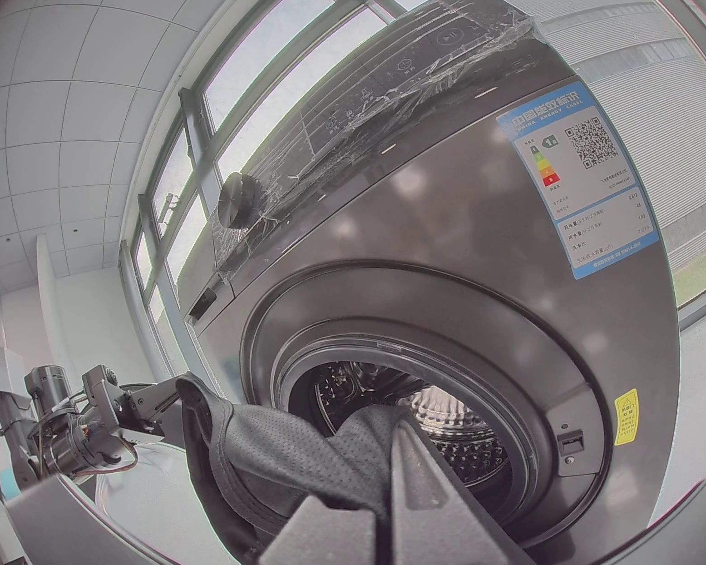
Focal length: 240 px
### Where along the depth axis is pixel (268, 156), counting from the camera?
That's 0.209 metres.

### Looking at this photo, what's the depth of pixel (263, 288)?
Roughly 0.247 metres.

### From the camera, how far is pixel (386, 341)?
The depth is 0.188 metres.

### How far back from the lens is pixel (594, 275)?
Looks like 0.097 metres.

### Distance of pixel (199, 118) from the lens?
I'd say 1.544 metres.

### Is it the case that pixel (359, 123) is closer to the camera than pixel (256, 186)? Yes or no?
Yes.

